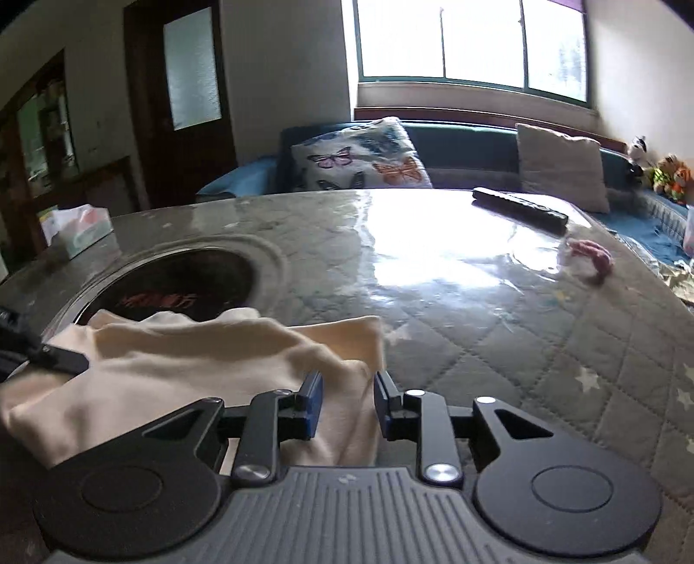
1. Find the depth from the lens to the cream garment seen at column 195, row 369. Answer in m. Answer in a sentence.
The depth of the cream garment seen at column 195, row 369 is 0.168 meters.
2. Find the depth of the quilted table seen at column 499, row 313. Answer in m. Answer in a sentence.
The depth of the quilted table seen at column 499, row 313 is 0.242 meters.
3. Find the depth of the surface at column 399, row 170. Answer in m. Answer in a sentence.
The depth of the surface at column 399, row 170 is 1.446 meters.
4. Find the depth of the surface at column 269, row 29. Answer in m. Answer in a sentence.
The depth of the surface at column 269, row 29 is 1.409 meters.
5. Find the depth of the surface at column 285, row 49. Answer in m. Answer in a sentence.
The depth of the surface at column 285, row 49 is 1.489 meters.
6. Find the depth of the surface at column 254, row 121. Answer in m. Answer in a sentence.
The depth of the surface at column 254, row 121 is 1.770 meters.
